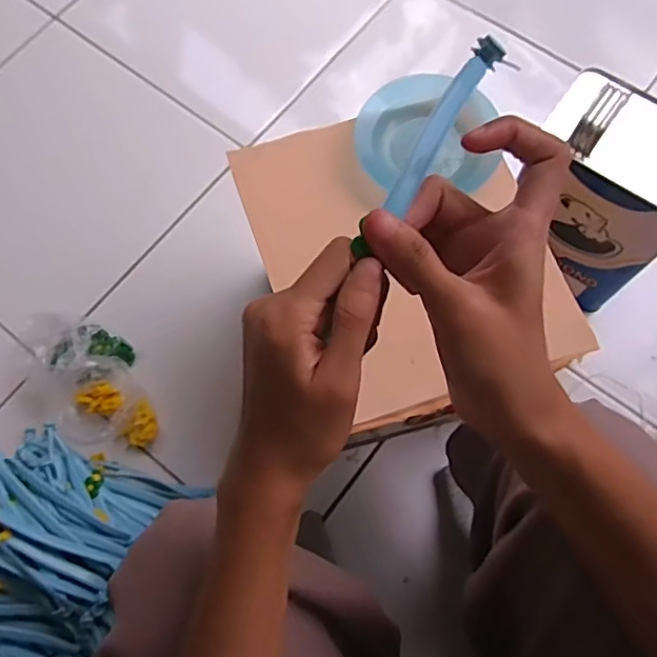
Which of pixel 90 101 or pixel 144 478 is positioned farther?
pixel 90 101

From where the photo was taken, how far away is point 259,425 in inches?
10.12

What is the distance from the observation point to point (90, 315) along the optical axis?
0.745m

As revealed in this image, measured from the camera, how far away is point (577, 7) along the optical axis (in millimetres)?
1302

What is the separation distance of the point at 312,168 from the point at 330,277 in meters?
0.323

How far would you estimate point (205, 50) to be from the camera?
3.339 ft

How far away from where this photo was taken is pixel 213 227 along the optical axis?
804 mm

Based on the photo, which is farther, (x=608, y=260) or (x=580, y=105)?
(x=608, y=260)

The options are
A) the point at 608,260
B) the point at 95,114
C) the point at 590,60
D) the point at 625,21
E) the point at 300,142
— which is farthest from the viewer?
the point at 590,60

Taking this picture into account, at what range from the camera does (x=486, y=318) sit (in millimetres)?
229

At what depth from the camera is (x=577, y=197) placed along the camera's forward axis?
0.579 meters

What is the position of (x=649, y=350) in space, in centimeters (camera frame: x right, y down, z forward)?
(53.1, 3.6, 98.2)

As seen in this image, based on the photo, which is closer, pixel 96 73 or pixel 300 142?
pixel 300 142

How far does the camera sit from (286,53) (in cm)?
103.7

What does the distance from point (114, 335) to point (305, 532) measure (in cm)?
33.8

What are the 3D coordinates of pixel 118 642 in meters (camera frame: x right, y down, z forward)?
(-0.109, 0.163, 0.307)

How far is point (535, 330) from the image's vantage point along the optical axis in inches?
9.40

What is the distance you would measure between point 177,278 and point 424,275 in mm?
604

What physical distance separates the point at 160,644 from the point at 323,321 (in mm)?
180

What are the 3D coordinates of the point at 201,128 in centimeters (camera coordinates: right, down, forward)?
(-18.5, -29.1, 86.4)

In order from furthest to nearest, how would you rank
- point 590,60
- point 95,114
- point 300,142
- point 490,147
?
point 590,60, point 95,114, point 300,142, point 490,147

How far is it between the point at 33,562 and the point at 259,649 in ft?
1.254

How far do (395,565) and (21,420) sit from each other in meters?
0.469
